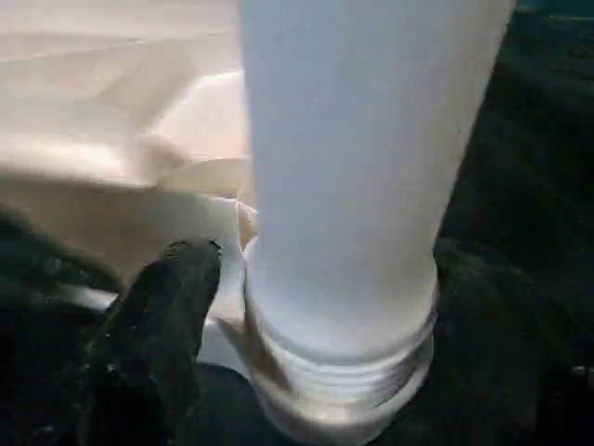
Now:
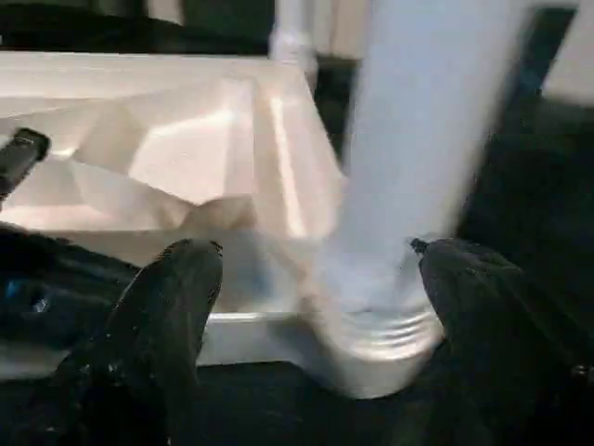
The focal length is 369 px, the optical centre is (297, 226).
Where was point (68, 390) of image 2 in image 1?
on the gripper
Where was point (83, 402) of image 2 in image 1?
on the gripper
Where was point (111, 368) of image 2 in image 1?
on the gripper
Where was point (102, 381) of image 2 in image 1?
on the gripper
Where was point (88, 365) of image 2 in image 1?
on the gripper
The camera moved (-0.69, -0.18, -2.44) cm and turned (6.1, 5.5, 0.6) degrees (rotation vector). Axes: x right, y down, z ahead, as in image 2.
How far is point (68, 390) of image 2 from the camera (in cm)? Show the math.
Same point in image 1: it moves with the camera, so can't triangulate
Estimated depth ≈ 5.6 cm
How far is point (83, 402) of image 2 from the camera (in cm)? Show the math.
Same point in image 1: it moves with the camera, so can't triangulate
Estimated depth ≈ 5.5 cm
